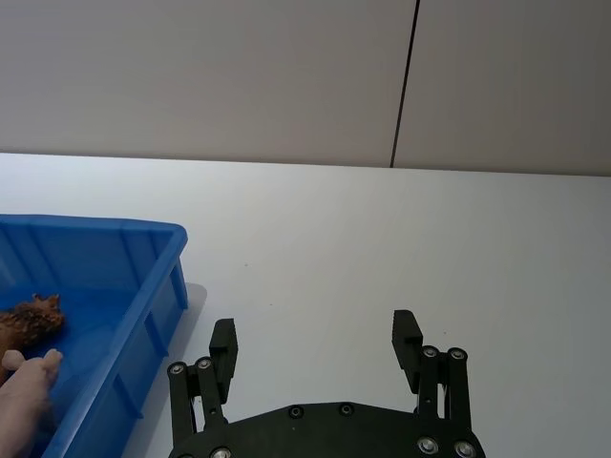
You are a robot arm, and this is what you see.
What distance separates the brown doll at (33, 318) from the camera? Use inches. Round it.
11 inches

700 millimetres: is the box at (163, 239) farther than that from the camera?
no

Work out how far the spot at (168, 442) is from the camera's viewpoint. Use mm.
231 millimetres

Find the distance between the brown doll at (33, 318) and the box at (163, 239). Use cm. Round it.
11 centimetres

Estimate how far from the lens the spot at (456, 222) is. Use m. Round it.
0.43 metres

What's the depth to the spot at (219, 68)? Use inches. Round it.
18 inches

